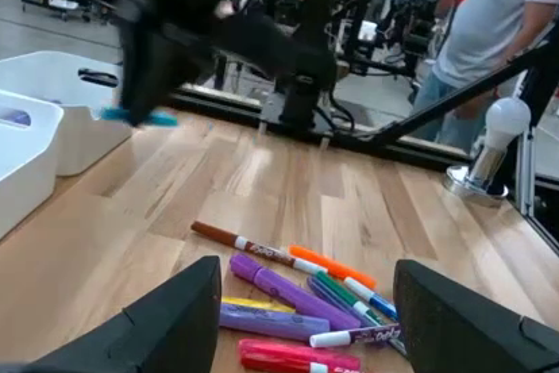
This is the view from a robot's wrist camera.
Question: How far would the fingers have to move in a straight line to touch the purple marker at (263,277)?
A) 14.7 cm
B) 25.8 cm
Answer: B

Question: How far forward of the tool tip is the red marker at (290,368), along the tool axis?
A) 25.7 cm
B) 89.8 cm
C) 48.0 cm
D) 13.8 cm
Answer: D

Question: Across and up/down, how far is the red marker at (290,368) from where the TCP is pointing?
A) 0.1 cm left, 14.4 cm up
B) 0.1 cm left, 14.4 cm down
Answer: B

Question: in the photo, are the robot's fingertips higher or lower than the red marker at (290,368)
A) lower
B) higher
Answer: B

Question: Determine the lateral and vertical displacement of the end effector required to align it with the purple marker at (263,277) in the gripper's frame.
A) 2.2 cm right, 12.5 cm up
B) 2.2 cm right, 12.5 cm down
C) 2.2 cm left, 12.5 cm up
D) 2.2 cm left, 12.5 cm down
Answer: D

